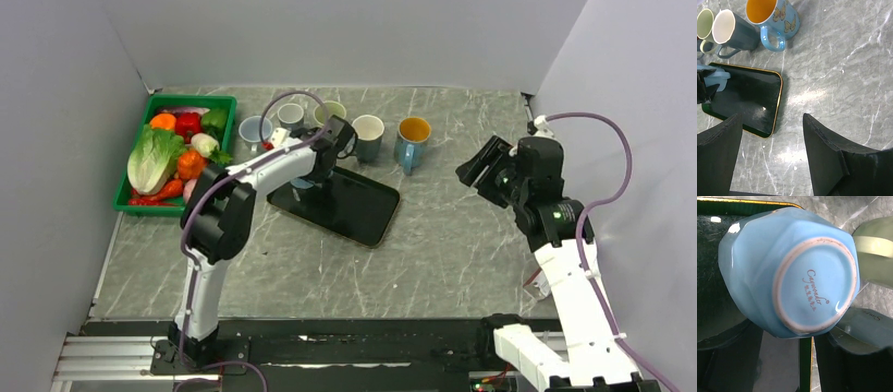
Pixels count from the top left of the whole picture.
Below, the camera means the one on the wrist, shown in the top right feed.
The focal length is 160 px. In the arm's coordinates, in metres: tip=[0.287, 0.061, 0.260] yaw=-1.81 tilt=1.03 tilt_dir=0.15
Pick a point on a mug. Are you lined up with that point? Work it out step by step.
Mug: pixel (720, 77)
Spot straight below the gripper: (836, 109)
Gap right in the picture ≈ -0.325 m
Gap up in the picture ≈ 0.088 m
Picture right, in the arm's axes = (cos(yaw), sin(yaw)) = (cos(-1.81), sin(-1.81)) = (-0.237, -0.972)
Picture up, in the arm's axes = (-sin(yaw), cos(yaw)) = (0.972, -0.237)
Move = gap right × picture right + gap up × picture up = -0.325 × (-0.237, -0.972) + 0.088 × (0.972, -0.237) = (0.163, 0.295) m
New position = tip + move = (0.287, 0.061) + (0.163, 0.295) = (0.450, 0.356) m
Distance to move = √(0.163² + 0.295²) = 0.337 m
Lined up (within 0.02 m)? 0.337 ≥ 0.02, so no
